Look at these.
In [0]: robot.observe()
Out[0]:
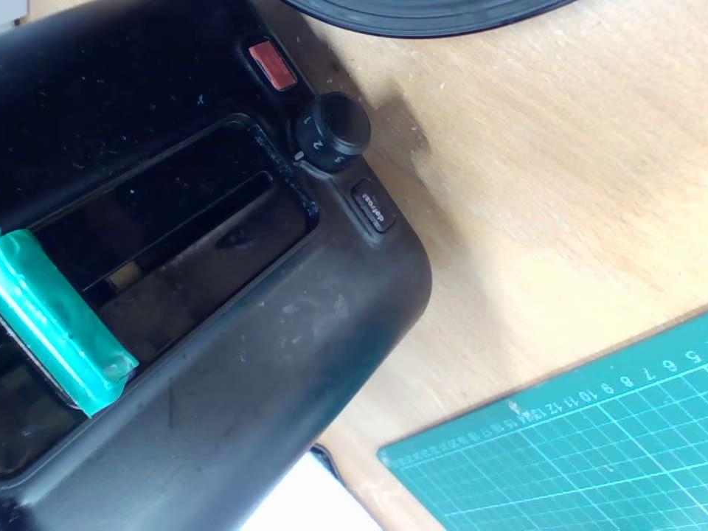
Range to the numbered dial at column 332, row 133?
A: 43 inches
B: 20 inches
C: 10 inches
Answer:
C: 10 inches
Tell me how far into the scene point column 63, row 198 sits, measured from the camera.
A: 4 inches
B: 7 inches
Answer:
B: 7 inches
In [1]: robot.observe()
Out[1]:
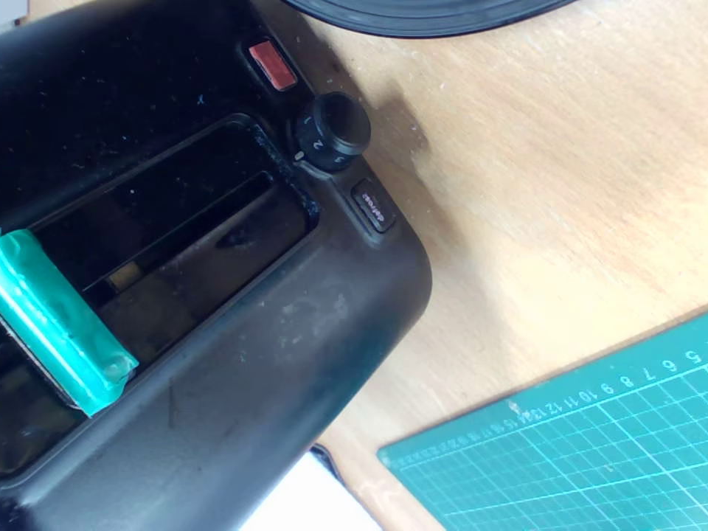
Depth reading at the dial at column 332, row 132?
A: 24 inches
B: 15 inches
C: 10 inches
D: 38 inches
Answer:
C: 10 inches
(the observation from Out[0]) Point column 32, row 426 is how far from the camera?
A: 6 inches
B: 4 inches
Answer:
A: 6 inches
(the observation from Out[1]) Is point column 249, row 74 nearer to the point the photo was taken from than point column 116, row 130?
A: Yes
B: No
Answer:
B: No
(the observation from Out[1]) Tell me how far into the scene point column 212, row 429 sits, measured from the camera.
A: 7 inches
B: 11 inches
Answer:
A: 7 inches
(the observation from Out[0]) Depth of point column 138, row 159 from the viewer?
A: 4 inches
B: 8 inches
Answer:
B: 8 inches
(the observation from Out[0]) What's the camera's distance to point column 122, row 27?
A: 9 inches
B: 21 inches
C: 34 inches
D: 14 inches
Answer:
A: 9 inches
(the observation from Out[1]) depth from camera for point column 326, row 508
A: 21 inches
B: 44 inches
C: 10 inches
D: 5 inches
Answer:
A: 21 inches
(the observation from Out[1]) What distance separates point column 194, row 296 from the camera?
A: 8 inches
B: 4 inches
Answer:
A: 8 inches
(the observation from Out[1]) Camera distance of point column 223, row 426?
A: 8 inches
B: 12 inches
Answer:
A: 8 inches
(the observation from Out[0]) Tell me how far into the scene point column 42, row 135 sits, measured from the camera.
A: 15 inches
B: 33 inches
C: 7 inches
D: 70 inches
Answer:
C: 7 inches
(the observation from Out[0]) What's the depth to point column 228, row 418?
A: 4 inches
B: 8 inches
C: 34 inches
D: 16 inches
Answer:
B: 8 inches
